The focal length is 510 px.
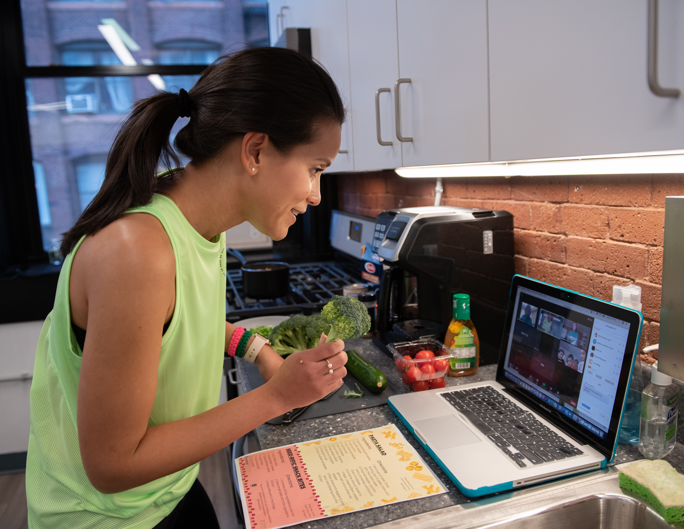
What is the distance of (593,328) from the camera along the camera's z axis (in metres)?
0.99

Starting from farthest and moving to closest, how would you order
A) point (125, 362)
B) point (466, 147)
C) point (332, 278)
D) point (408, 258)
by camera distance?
1. point (332, 278)
2. point (408, 258)
3. point (466, 147)
4. point (125, 362)

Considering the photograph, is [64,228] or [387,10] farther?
[64,228]

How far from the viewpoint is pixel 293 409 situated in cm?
112

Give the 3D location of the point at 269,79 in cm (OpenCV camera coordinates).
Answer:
(-12, -30, 84)

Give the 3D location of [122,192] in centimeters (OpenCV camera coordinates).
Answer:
(-35, -11, 81)

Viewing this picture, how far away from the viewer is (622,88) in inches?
27.7

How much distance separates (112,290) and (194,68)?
2928 millimetres

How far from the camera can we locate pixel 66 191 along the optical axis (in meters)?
3.20

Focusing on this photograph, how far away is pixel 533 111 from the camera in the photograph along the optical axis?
2.86 feet

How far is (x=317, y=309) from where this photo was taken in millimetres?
2139

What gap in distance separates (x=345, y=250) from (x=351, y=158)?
110cm

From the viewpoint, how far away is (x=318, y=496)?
0.90 meters

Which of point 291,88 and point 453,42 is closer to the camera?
point 291,88

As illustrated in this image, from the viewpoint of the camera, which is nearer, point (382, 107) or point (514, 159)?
point (514, 159)

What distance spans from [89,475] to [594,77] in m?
0.94

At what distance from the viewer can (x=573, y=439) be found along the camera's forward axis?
39.4 inches

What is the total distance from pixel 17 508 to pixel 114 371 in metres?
2.37

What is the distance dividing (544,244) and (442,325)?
37cm

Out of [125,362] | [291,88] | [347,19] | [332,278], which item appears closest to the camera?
[125,362]

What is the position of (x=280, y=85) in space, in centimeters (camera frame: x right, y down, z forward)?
(-10, -29, 84)

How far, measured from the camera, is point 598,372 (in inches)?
38.2

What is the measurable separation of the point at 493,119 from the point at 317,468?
75 centimetres
